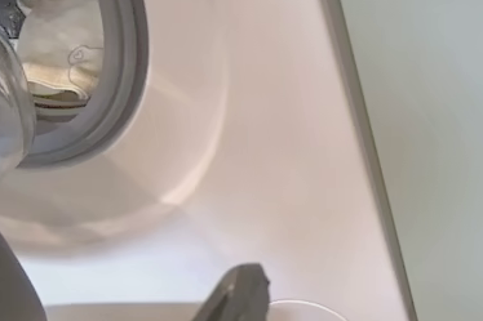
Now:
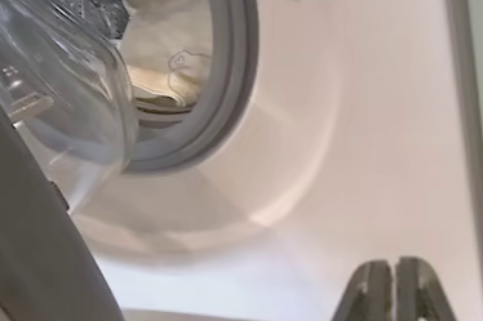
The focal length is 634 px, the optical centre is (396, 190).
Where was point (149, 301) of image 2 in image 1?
[68, 294]
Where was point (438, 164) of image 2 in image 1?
[327, 128]
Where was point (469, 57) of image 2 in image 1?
[341, 24]
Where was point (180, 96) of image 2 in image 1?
[81, 88]
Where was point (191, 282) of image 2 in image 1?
[110, 271]
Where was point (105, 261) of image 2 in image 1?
[22, 258]
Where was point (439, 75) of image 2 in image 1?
[316, 43]
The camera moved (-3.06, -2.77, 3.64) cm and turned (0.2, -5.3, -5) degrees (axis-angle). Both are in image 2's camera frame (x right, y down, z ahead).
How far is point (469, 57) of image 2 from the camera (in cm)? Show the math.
Match in image 1: (341, 24)
Lens distortion: small
Corrected for the turn = (341, 24) rotated by (-0.2, 5.3, 5) degrees = (414, 25)
Parallax in x = 414 − 469 = -55 px
Pixels from centre = 414 − 396 = 18 px
Depth = (focal length × move right − pixels from centre × move ahead) ÷ parallax = (634 × (-3.06) − 18 × 3.64) ÷ (-55) = (-1940.04 − 65.52) ÷ (-55) = -2005.56 ÷ (-55) = 36.5 cm
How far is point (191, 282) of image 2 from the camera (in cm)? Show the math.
Match in image 1: (110, 271)
Lens distortion: small
Corrected for the turn = (110, 271) rotated by (-0.2, 5.3, 5) degrees = (172, 248)
Parallax in y = 248 − 282 = -34 px
Pixels from centre = 248 − 190 = 58 px
Depth = (focal length × move down − pixels from centre × move ahead) ÷ parallax = (634 × (-2.77) − 58 × 3.64) ÷ (-34) = (-1756.18 − 211.12) ÷ (-34) = -1967.3 ÷ (-34) = 57.9 cm
